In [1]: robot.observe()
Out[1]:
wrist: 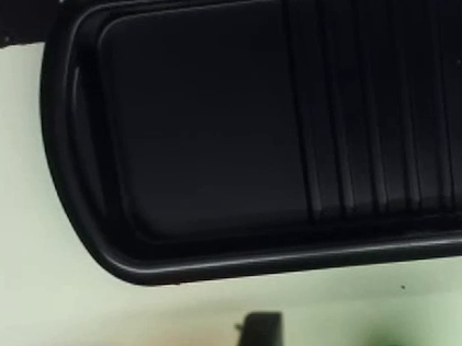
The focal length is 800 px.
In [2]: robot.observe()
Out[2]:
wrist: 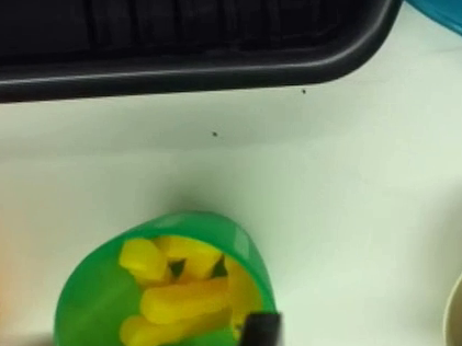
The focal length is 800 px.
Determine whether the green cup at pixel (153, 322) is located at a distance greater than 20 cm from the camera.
Yes

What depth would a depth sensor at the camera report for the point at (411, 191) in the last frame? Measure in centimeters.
33.5

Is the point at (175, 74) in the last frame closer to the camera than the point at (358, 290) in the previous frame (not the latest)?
Yes

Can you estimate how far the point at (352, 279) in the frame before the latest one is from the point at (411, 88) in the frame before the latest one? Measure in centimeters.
10.7

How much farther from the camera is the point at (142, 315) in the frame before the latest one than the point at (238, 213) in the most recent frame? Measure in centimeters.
10.8

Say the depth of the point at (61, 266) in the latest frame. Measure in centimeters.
36.2

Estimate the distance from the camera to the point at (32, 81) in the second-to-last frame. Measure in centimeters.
46.6

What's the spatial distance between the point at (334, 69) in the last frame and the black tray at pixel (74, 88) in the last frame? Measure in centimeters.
9.8

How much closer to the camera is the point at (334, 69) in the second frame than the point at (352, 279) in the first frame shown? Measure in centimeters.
12.4

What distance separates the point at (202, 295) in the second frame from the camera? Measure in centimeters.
32.3

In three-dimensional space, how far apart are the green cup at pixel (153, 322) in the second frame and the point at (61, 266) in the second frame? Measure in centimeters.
6.5

